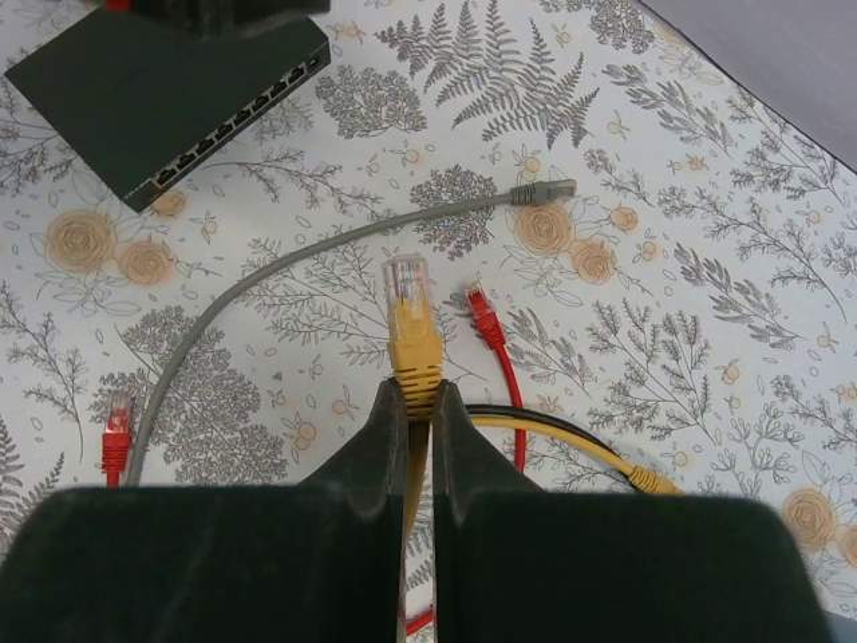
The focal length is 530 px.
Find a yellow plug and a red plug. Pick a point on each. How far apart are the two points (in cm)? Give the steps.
Yellow plug: at (415, 340), depth ~ 13.9 cm
Red plug: at (117, 432), depth ~ 29.2 cm
Gap in the image plane ~ 18.0 cm
Depth gap = 29.2 - 13.9 = 15.3 cm
Total distance = sqrt(gap in the image plane**2 + depth gap**2) = sqrt(18.0**2 + 15.3**2) = 23.6 cm
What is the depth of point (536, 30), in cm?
36.8
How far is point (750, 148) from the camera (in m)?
0.376
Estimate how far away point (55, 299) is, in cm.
30.9
